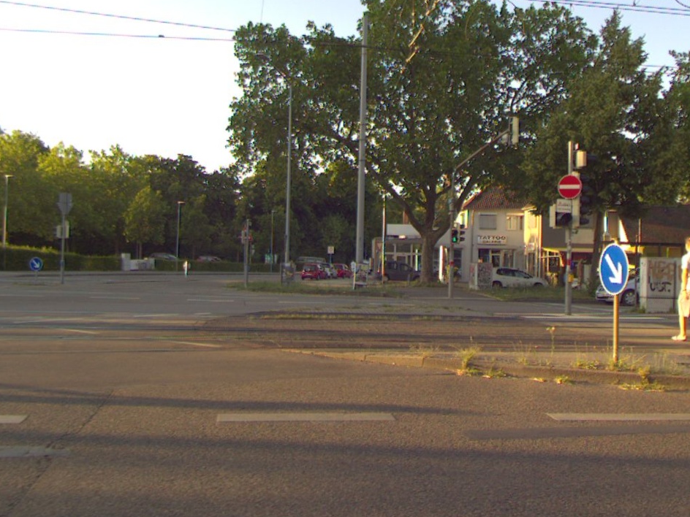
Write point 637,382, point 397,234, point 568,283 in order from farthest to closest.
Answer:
point 397,234, point 568,283, point 637,382

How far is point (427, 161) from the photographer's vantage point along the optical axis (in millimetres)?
35173

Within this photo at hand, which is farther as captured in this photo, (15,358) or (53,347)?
(53,347)

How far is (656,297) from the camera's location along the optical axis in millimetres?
20302

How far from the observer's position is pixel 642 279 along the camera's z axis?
66.4 ft

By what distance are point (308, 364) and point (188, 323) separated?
446 cm

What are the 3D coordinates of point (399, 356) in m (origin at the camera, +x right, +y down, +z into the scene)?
(0.68, 1.17, 8.96)

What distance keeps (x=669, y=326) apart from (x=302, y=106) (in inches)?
996

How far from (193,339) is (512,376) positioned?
442 cm

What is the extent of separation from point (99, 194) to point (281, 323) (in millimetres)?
71624

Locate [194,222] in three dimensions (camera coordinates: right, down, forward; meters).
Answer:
(-15.21, -3.54, 72.86)

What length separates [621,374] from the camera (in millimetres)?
8229

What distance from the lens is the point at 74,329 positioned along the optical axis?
35.8ft

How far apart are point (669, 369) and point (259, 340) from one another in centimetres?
529

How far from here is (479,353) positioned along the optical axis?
8.86m

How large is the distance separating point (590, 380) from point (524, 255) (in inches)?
2268

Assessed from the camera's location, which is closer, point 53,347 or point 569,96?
point 53,347

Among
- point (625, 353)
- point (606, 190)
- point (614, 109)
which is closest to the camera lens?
point (625, 353)

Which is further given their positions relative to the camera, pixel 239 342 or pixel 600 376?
pixel 239 342

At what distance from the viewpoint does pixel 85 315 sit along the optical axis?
1335 cm

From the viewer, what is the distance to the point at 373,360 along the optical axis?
353 inches

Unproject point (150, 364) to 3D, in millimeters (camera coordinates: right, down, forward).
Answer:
(-2185, 1141, 8087)

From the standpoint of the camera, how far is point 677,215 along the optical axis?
197 feet
